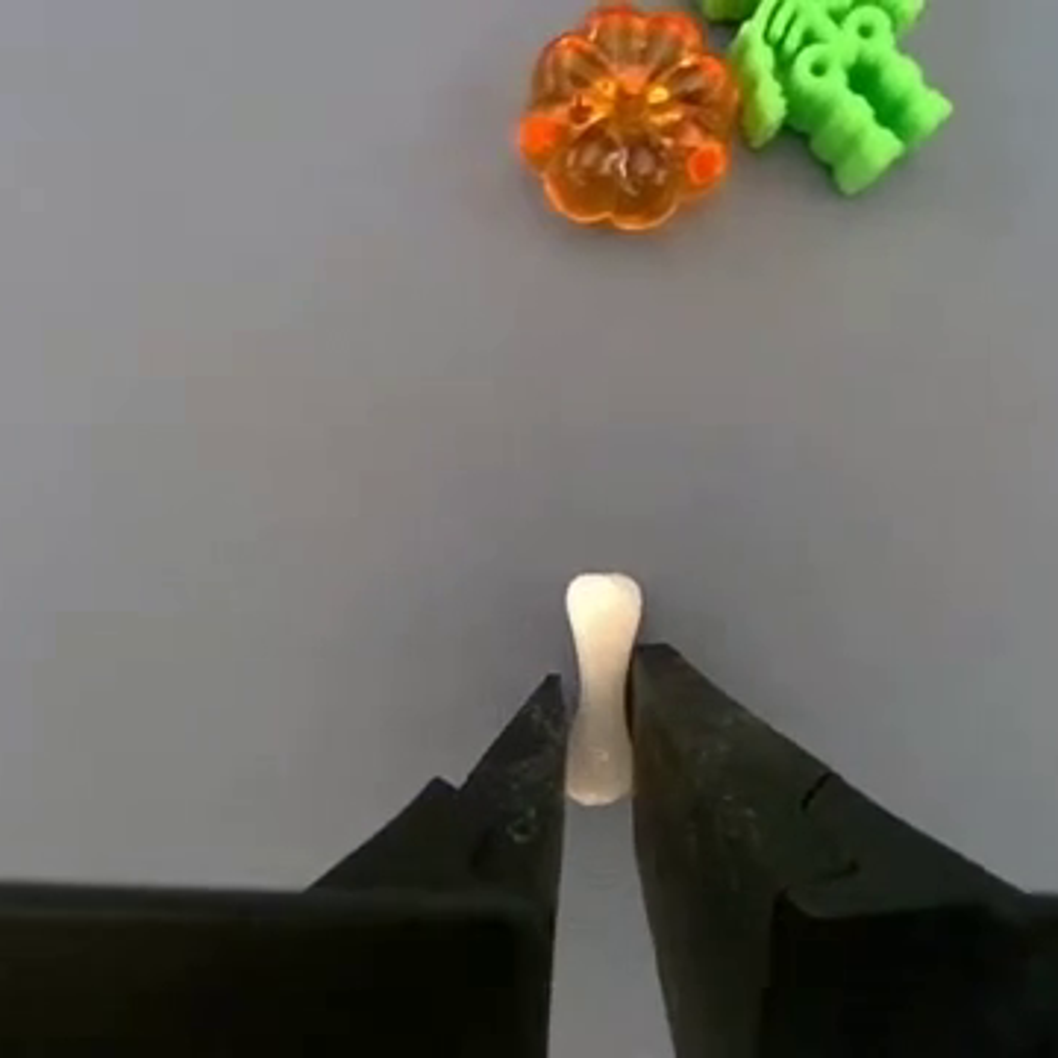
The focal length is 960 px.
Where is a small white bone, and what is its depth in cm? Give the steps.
Position in the image: (601, 598)
Endpoints: (605, 574), (605, 803)
Apparent span = 803 − 574 = 229 px
True span ≈ 2.4 cm
Depth = focal length × true span / apparent span = 960 × 2.4 / 229 = 10.1 cm
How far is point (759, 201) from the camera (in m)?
0.100
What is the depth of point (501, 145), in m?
0.101
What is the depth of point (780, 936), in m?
0.062
